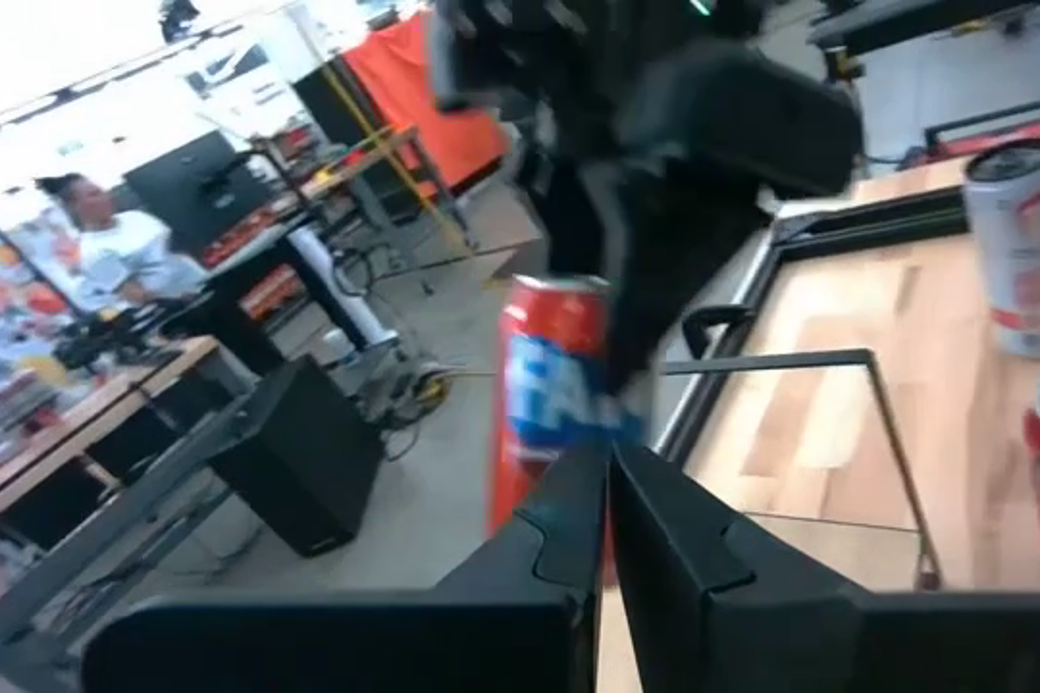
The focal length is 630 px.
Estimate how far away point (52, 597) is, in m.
2.363
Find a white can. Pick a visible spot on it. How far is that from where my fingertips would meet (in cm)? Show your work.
Where the fingertips would meet: pixel (606, 461), depth: about 11.0 cm
White can: pixel (1019, 176), depth: about 40.2 cm
Forward = object depth - fingertip depth = 40.2 - 11.0 = 29.2 cm
Right of the fingertips: about 29.7 cm
Down from the fingertips: about -13.4 cm
Distance = sqrt(forward^2 + right^2 + down^2) = sqrt(29.2^2 + 29.7^2 + (-13.4)^2) = 43.8 cm
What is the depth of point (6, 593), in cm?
224.2
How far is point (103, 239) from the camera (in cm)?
277.9
